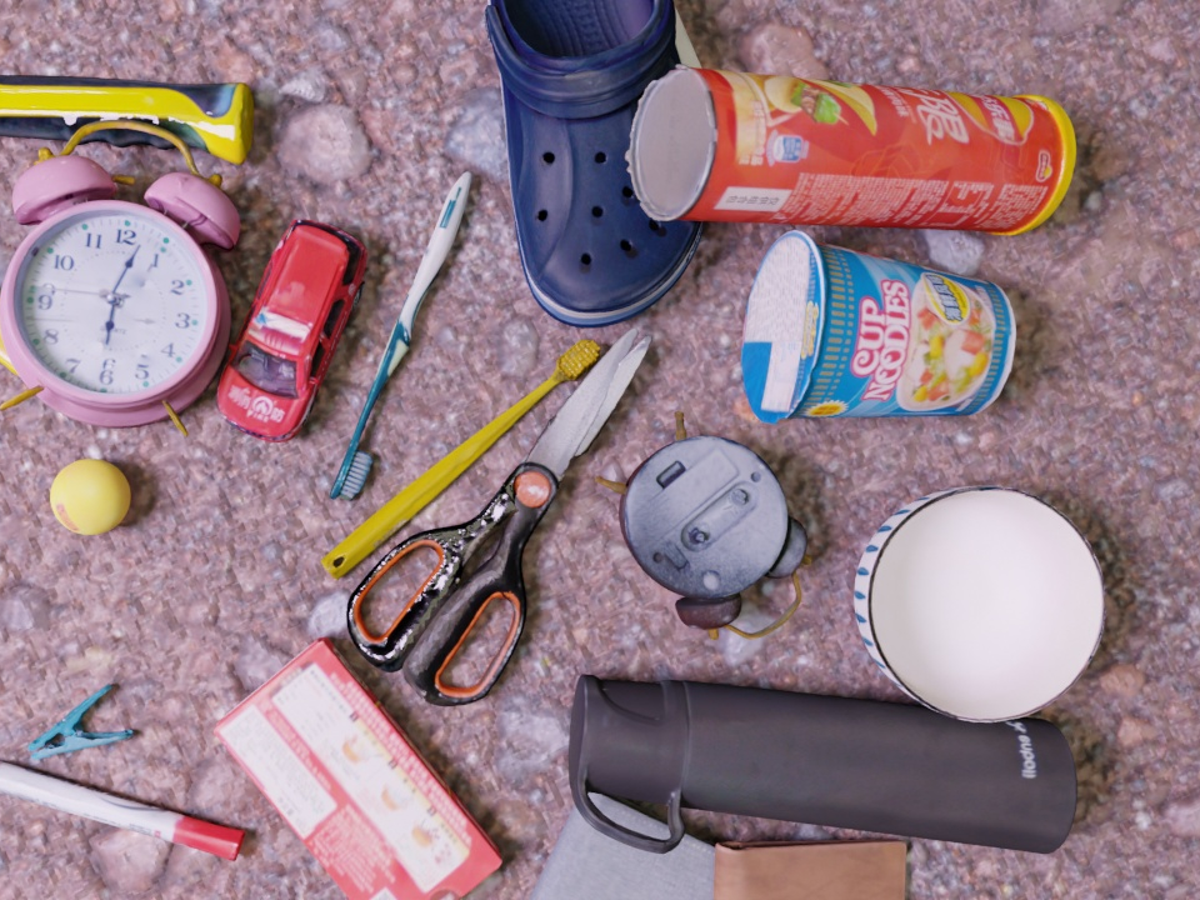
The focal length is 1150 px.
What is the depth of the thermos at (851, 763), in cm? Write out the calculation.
Edges: (566, 760), (1075, 779)
Real size parallel to the image plane ≈ 25.9 cm
Apparent size = sqrt((1075 - 566)^2 + (779 - 760)^2) = 509 px
Depth = focal length * real size / apparent size = 1150 * 25.9 / 509 = 58.5 cm
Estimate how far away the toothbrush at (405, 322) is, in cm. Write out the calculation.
Edges: (470, 172), (343, 498)
Real size parallel to the image plane ≈ 18.8 cm
Apparent size = sqrt((470 - 343)^2 + (498 - 172)^2) = 350 px
Depth = focal length * real size / apparent size = 1150 * 18.8 / 350 = 61.8 cm
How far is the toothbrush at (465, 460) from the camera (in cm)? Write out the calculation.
Edges: (326, 572), (597, 342)
Real size parallel to the image plane ≈ 19.1 cm
Apparent size = sqrt((597 - 326)^2 + (572 - 342)^2) = 355 px
Depth = focal length * real size / apparent size = 1150 * 19.1 / 355 = 61.9 cm
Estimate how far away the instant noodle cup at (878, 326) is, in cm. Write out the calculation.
Edges: (744, 326), (1016, 326)
Real size parallel to the image plane ≈ 13.9 cm
Apparent size = 1016 - 744 = 272 px
Depth = focal length * real size / apparent size = 1150 * 13.9 / 272 = 58.8 cm
